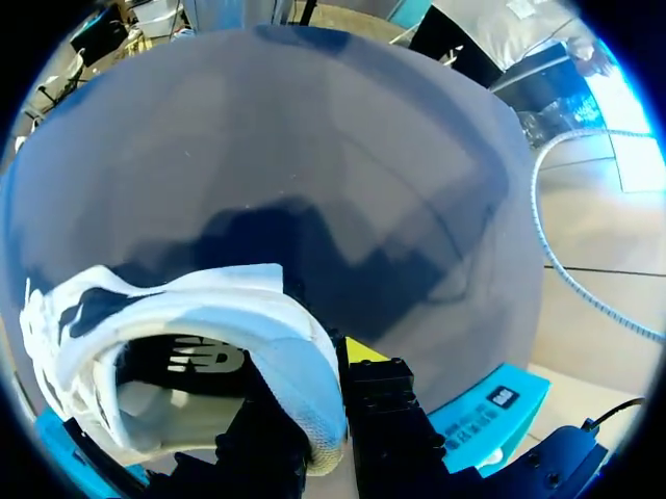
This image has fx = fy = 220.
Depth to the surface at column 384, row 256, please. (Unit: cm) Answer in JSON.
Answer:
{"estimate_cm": 23.3}
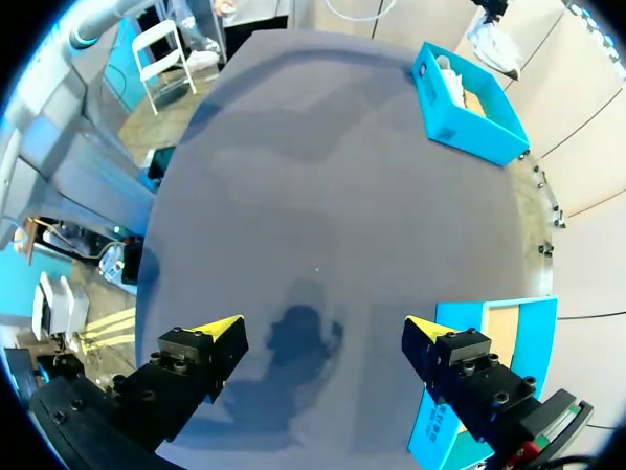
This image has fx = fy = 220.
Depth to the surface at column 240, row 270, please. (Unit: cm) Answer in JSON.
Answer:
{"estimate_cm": 39.1}
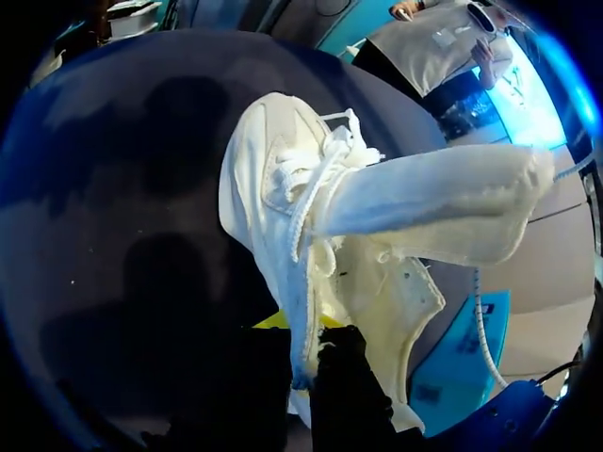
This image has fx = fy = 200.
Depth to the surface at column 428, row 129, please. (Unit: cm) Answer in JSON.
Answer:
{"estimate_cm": 47.8}
